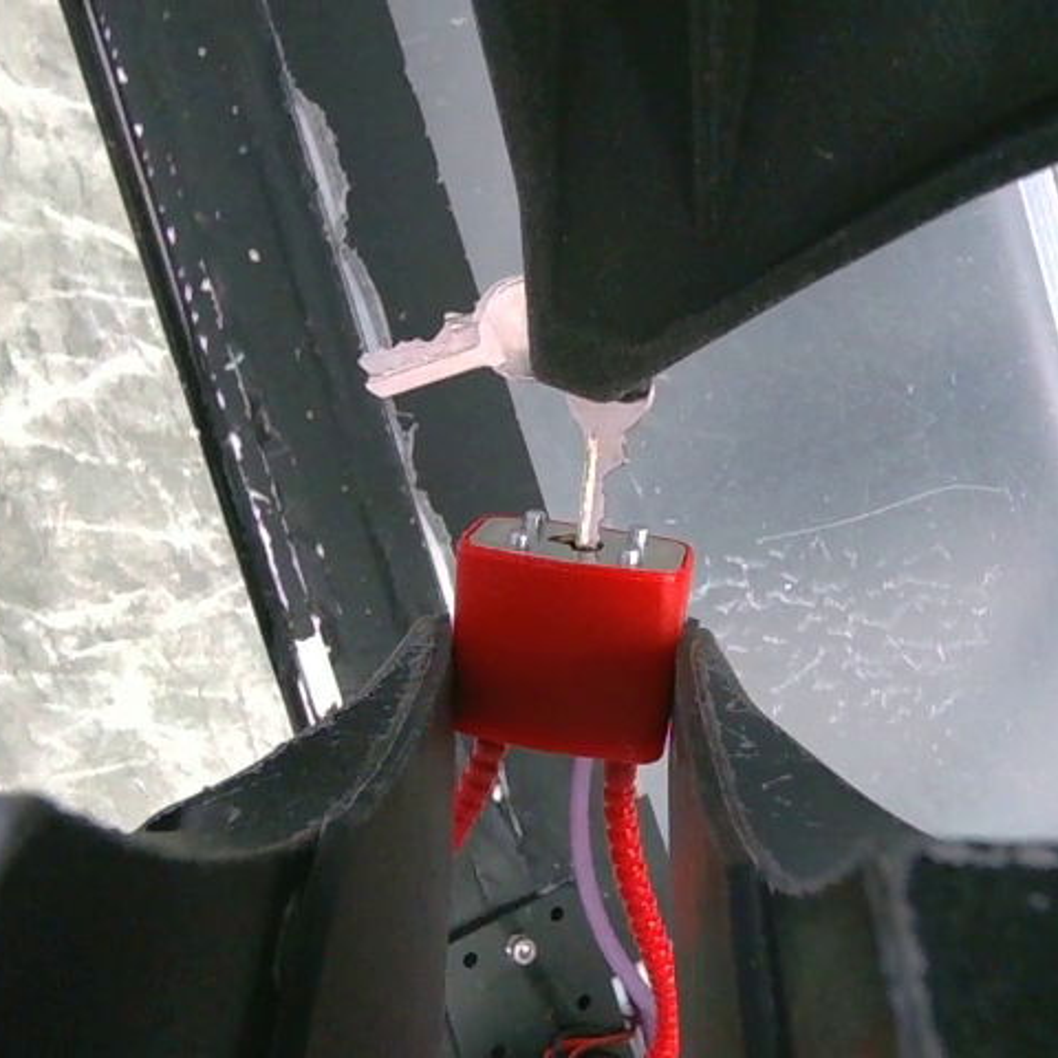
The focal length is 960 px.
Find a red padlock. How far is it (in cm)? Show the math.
Location: (565, 616)
Opposite edges: (454, 618), (676, 652)
Size in pixels = √((676 − 454)² + (652 − 618)²) = 225 px
Actual size ≈ 3.2 cm
Distance from the camera = focal length × actual size / size in pixels = 960 × 3.2 / 225 = 13.7 cm
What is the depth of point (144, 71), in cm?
35.8
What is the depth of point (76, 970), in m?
0.04
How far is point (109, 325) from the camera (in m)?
0.35
